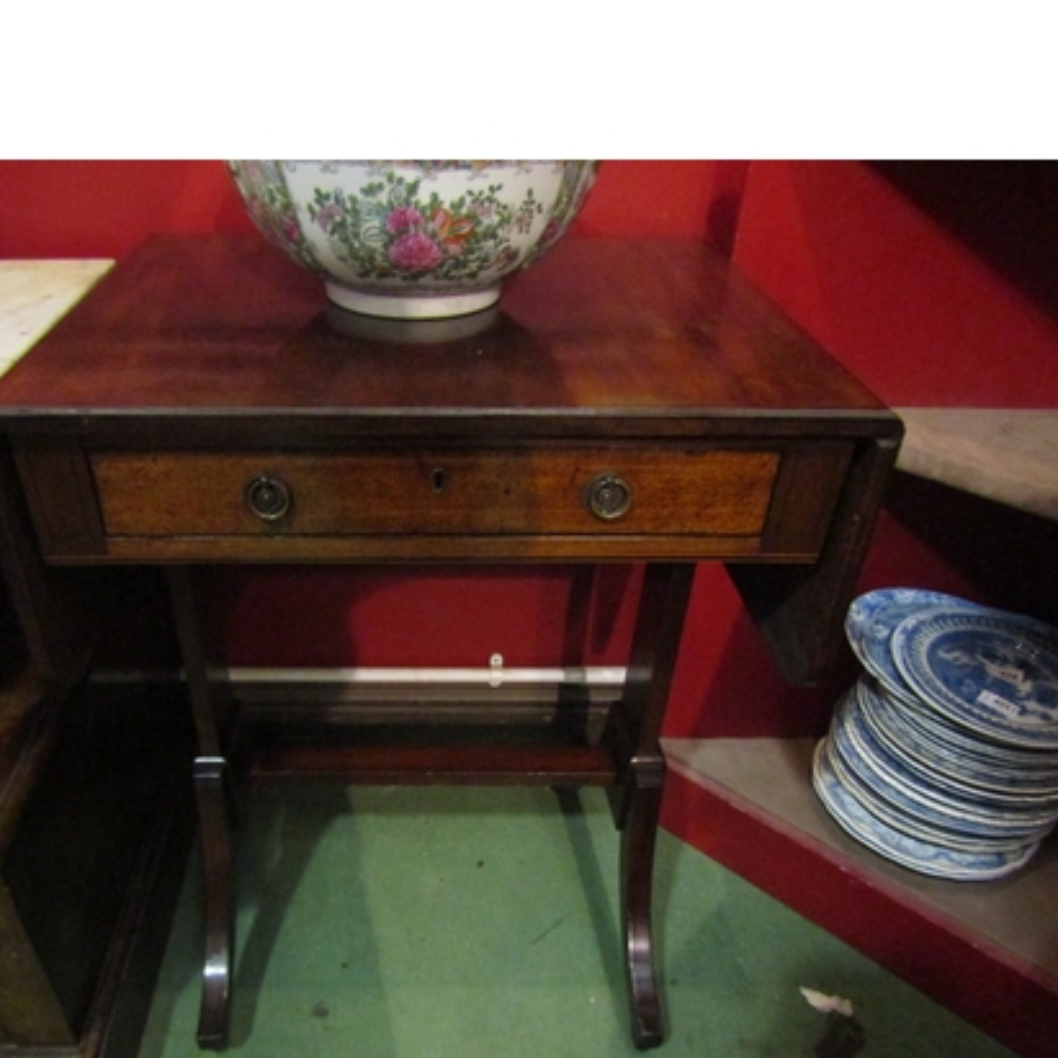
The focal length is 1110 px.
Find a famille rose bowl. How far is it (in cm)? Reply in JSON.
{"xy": [413, 225], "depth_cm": 79.7}
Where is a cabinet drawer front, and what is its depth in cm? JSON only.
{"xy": [436, 492], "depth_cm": 81.9}
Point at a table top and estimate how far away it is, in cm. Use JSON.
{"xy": [472, 366], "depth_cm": 83.5}
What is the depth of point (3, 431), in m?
0.783
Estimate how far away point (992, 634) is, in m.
1.201
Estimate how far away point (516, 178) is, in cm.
79.0
